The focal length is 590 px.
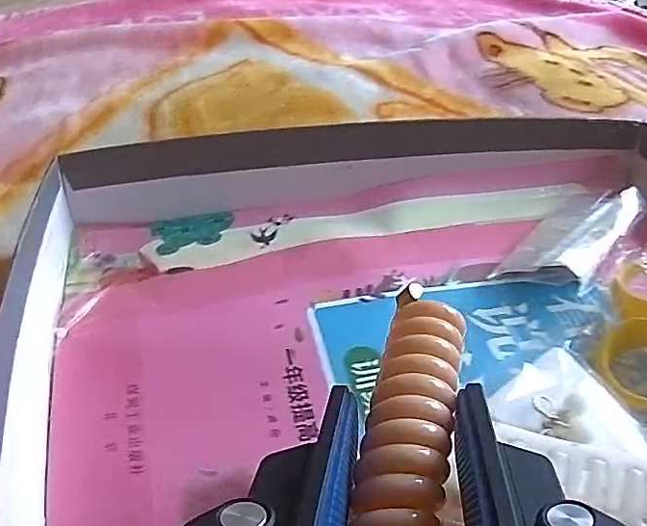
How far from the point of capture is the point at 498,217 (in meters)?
0.267

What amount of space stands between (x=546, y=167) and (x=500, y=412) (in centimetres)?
16.7

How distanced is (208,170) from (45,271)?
85 millimetres

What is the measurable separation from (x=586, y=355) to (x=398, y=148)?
0.431 feet

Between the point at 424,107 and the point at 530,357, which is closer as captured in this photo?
the point at 530,357

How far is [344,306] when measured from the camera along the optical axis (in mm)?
215

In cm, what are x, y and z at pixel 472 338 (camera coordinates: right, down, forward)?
(5.2, 2.6, 20.2)

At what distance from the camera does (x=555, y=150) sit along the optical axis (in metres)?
0.285

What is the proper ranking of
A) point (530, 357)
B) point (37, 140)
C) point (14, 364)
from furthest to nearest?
1. point (37, 140)
2. point (530, 357)
3. point (14, 364)

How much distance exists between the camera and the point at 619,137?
0.288m

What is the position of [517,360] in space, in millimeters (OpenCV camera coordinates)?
(66, 34, 195)

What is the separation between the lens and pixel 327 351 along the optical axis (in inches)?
7.80

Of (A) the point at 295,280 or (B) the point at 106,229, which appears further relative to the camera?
(B) the point at 106,229

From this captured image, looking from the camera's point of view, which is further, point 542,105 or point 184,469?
point 542,105

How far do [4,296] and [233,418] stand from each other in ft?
0.268

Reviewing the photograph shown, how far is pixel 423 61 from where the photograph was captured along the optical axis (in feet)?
1.455

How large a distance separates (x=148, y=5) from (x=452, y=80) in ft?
1.009

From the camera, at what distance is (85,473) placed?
16.0cm

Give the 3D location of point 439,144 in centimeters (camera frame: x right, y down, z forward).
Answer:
(5.4, -5.6, 27.2)

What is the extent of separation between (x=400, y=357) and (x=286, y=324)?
91 mm

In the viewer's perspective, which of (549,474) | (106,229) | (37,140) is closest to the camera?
(549,474)

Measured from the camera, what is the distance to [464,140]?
274 millimetres

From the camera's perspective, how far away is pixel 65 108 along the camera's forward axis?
354 mm
